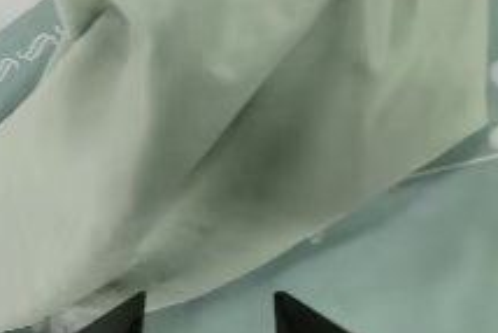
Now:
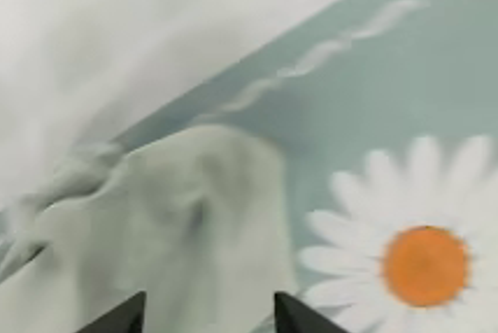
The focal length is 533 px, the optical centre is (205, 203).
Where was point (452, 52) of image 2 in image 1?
out of view
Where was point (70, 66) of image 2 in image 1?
out of view
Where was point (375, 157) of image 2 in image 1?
out of view
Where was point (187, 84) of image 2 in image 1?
out of view
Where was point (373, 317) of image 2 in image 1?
out of view
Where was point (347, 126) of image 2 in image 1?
out of view
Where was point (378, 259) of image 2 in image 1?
out of view
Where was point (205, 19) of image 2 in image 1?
out of view
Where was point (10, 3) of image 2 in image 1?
out of view
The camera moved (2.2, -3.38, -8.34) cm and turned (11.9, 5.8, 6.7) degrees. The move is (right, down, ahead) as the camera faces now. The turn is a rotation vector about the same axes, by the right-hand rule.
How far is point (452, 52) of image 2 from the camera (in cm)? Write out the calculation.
Same point in image 1: out of view, so can't triangulate
Estimated depth ~ 23.7 cm
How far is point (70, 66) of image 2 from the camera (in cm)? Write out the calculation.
Same point in image 1: out of view, so can't triangulate
Estimated depth ~ 33.1 cm
